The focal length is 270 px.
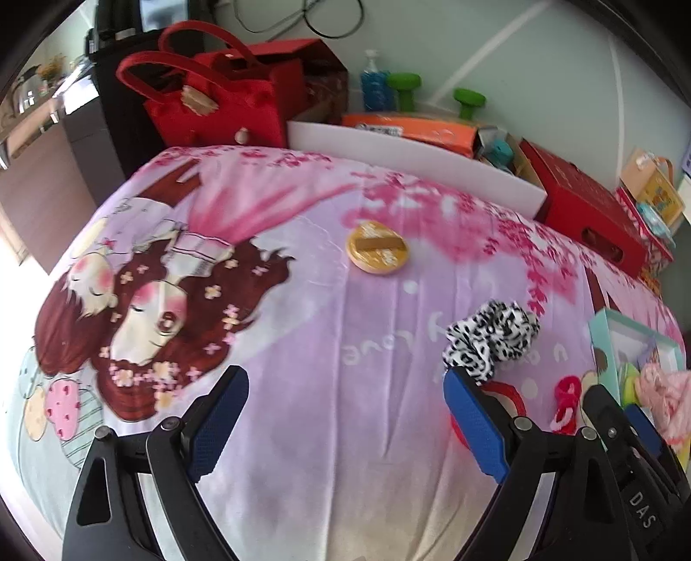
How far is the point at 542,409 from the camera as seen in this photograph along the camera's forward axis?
15.6cm

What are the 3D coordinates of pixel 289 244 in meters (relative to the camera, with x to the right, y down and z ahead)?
(-0.049, -0.047, 0.232)

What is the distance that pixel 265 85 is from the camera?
0.862 feet

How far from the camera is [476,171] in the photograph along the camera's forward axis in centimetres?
30.7

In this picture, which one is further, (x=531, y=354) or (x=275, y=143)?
(x=275, y=143)

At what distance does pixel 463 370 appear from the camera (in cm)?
10.3

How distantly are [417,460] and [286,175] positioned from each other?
32.3 centimetres

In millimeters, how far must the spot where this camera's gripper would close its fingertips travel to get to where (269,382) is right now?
62

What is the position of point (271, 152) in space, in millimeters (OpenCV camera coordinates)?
(-108, -212, 339)

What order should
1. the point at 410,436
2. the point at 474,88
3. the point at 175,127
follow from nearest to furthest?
the point at 410,436
the point at 175,127
the point at 474,88

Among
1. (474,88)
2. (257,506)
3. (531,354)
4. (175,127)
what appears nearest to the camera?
(257,506)

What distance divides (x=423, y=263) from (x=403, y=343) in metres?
0.083

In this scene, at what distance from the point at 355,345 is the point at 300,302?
0.053 metres

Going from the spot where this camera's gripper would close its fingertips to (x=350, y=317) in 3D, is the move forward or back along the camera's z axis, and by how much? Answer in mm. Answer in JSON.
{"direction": "forward", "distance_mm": 64}

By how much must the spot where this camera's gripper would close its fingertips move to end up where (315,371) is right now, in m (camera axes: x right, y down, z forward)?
(-0.019, 0.014, 0.039)

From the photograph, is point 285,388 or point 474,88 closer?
point 285,388

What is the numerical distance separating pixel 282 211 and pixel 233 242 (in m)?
0.061

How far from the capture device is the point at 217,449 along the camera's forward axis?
73mm

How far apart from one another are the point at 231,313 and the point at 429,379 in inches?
6.00

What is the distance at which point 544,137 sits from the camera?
0.422 m

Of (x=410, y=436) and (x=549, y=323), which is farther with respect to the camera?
(x=549, y=323)

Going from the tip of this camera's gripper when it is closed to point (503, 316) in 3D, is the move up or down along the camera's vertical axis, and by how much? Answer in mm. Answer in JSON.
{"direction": "up", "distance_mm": 22}

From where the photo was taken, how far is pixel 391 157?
0.336 meters

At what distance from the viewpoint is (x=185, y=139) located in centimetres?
37.8

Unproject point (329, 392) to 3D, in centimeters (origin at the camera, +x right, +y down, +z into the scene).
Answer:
(-1.0, 6.1, 16.2)

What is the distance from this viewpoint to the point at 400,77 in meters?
0.403

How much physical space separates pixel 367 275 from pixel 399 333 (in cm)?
5.6
